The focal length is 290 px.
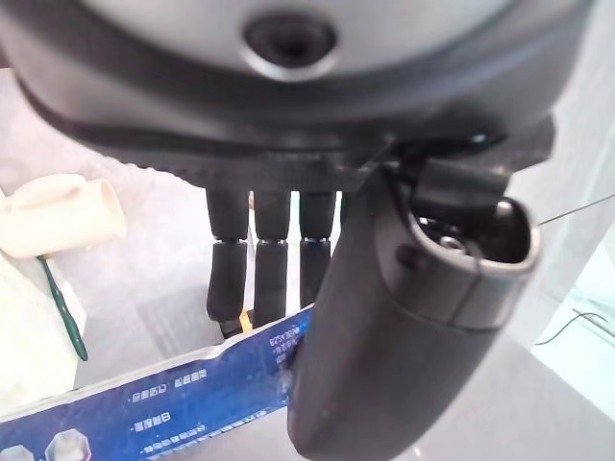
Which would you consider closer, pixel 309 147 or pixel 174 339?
pixel 309 147

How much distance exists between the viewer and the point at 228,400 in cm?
11.6

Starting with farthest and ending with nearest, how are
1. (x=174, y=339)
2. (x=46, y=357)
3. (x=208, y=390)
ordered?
1. (x=174, y=339)
2. (x=46, y=357)
3. (x=208, y=390)

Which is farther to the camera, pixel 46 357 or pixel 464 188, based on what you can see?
pixel 46 357

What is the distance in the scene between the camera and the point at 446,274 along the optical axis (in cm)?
4.8

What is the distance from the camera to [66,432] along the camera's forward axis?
111 millimetres

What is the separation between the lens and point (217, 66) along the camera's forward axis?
4.2 cm

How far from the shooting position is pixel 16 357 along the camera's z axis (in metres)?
0.342

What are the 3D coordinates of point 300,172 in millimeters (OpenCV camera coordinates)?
(-2, -15, 61)

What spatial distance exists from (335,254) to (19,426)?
0.146 metres

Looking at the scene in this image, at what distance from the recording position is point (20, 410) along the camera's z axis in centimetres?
11.5

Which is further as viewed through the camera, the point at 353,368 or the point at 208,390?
the point at 208,390

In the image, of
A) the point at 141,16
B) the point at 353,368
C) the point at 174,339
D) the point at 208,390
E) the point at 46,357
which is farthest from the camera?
the point at 174,339

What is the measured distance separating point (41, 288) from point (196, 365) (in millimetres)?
484

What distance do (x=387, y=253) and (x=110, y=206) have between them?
483 millimetres

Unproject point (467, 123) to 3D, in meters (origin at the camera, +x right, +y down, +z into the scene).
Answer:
(0.026, -0.019, 0.048)

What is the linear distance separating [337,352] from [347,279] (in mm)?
19

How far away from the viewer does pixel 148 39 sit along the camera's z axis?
0.133 ft

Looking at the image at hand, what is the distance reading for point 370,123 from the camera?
0.047 meters

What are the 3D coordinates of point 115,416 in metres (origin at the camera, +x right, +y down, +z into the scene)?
(-0.075, 0.068, 0.113)

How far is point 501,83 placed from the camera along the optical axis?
4.4 cm

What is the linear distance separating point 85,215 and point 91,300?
0.195 metres

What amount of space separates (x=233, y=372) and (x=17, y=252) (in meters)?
0.385
